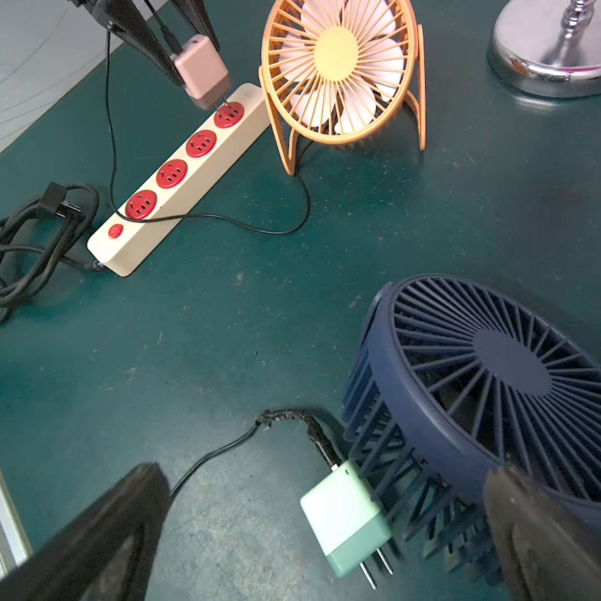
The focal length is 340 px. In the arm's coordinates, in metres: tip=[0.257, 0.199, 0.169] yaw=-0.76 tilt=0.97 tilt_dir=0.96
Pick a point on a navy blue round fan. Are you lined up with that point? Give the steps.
Navy blue round fan: pixel (510, 374)
Going straight down, the gripper lands at: (364, 488)
Gap right in the picture ≈ 0.078 m
Gap up in the picture ≈ 0.045 m
Picture right, in the arm's axes = (cos(yaw), sin(yaw)) = (cos(-0.76), sin(-0.76)) = (0.725, -0.689)
Picture up, in the arm's axes = (-sin(yaw), cos(yaw)) = (0.689, 0.725)
Move = gap right × picture right + gap up × picture up = 0.078 × (0.725, -0.689) + 0.045 × (0.689, 0.725) = (0.088, -0.021) m
Goal = tip + move = (0.257, 0.199) + (0.088, -0.021) = (0.345, 0.178) m
Length of the move = √(0.088² + (-0.021)²) = 0.090 m
Lined up (within 0.02 m)? 0.090 ≥ 0.02, so no
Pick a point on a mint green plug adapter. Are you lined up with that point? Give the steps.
Mint green plug adapter: pixel (346, 520)
Going straight down, the gripper lands at: (364, 488)
Gap right in the picture ≈ -0.012 m
Gap up in the picture ≈ -0.016 m
Picture right, in the arm's axes = (cos(yaw), sin(yaw)) = (cos(-0.76), sin(-0.76)) = (0.725, -0.689)
Picture up, in the arm's axes = (-sin(yaw), cos(yaw)) = (0.689, 0.725)
Move = gap right × picture right + gap up × picture up = -0.012 × (0.725, -0.689) + (-0.016) × (0.689, 0.725) = (-0.020, -0.003) m
Goal = tip + move = (0.257, 0.199) + (-0.020, -0.003) = (0.237, 0.196) m
Length of the move = √((-0.020)² + (-0.003)²) = 0.02022 m
Lined up (within 0.02 m)? 0.02022 ≥ 0.02, so no
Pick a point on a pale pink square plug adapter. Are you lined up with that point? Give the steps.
Pale pink square plug adapter: pixel (201, 72)
Going straight down, the gripper lands at: (364, 488)
Gap right in the picture ≈ -0.122 m
Gap up in the picture ≈ 0.309 m
Picture right, in the arm's axes = (cos(yaw), sin(yaw)) = (cos(-0.76), sin(-0.76)) = (0.725, -0.689)
Picture up, in the arm's axes = (-sin(yaw), cos(yaw)) = (0.689, 0.725)
Move = gap right × picture right + gap up × picture up = -0.122 × (0.725, -0.689) + 0.309 × (0.689, 0.725) = (0.124, 0.308) m
Goal = tip + move = (0.257, 0.199) + (0.124, 0.308) = (0.381, 0.507) m
Length of the move = √(0.124² + 0.308²) = 0.332 m
Lined up (within 0.02 m)? 0.332 ≥ 0.02, so no
